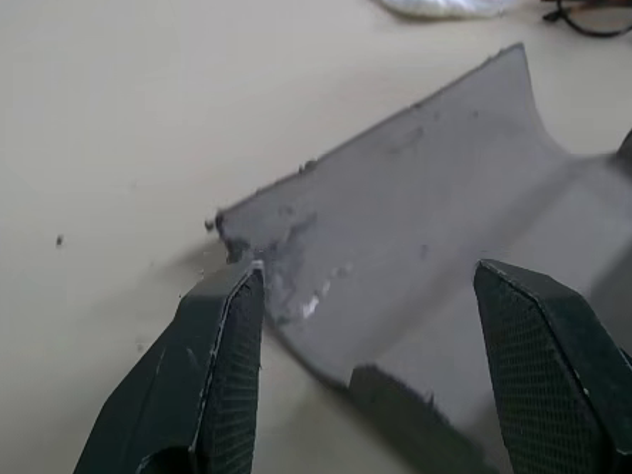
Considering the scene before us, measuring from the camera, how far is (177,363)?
7.0cm

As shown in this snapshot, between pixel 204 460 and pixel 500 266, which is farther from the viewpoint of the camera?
pixel 500 266

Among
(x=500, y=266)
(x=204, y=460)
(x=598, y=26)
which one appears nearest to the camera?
(x=204, y=460)

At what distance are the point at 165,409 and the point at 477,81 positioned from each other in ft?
0.599

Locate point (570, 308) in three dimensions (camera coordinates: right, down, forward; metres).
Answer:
(0.035, 0.010, 0.077)

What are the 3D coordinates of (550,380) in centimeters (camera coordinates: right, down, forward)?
(3.0, 1.8, 7.2)

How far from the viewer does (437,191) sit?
0.203 metres

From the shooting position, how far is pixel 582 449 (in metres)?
0.064

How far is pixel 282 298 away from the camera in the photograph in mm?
173

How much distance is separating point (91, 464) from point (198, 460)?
0.037 ft

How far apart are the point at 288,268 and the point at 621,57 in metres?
0.239

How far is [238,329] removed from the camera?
3.31 inches

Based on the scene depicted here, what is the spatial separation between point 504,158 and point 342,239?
0.079 m

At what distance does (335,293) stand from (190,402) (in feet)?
0.380

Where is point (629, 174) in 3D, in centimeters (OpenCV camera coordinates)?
(12.0, -2.4, 21.3)

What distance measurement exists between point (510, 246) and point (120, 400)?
0.501 ft

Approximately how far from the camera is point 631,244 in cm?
19.0

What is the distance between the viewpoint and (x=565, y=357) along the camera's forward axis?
69 mm

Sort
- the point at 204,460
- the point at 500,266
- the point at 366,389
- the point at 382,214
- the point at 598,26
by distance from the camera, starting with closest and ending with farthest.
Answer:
the point at 204,460
the point at 500,266
the point at 366,389
the point at 382,214
the point at 598,26

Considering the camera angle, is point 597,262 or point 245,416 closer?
point 245,416

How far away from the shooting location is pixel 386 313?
0.170m

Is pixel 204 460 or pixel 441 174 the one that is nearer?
pixel 204 460

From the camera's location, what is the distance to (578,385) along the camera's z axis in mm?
66
